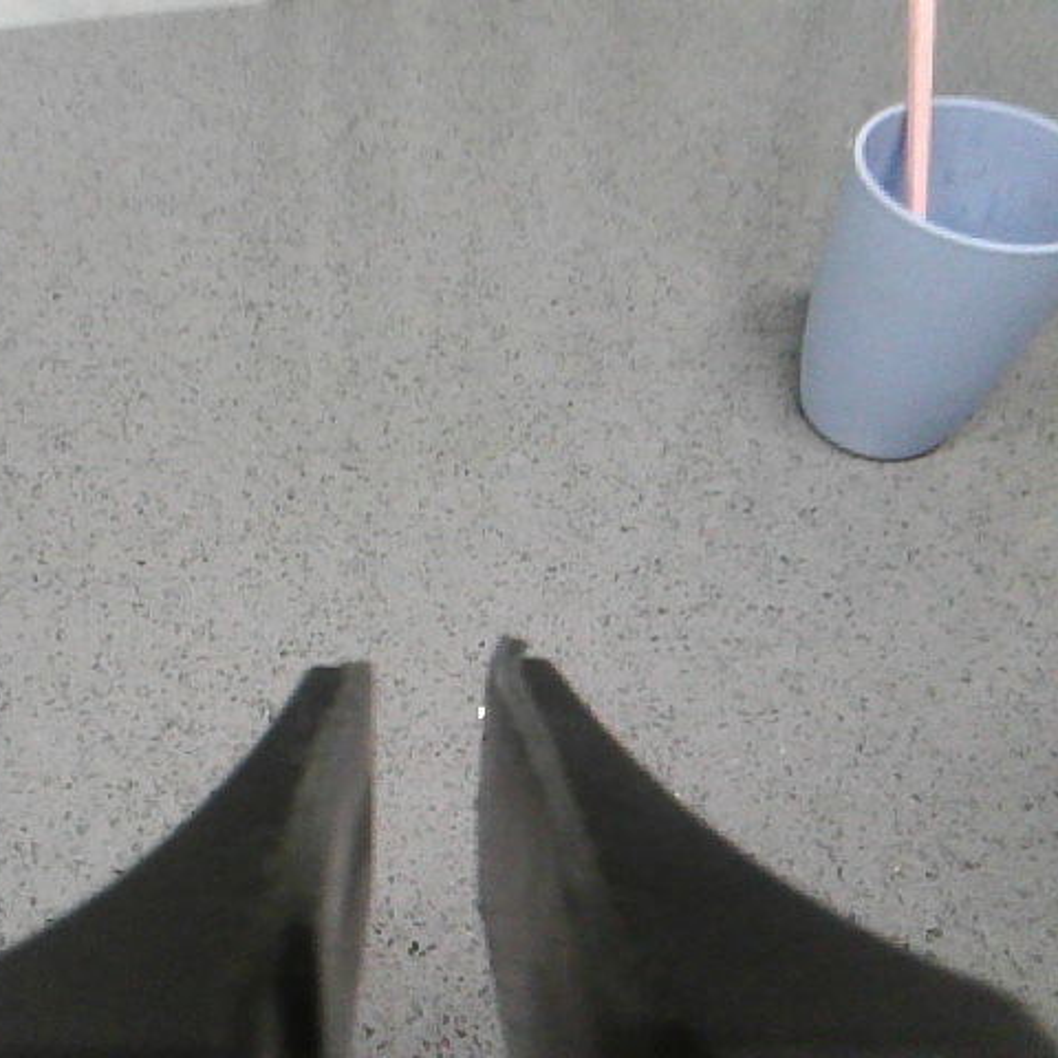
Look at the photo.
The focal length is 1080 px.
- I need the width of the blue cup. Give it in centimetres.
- 7cm
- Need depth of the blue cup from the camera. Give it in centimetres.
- 33cm
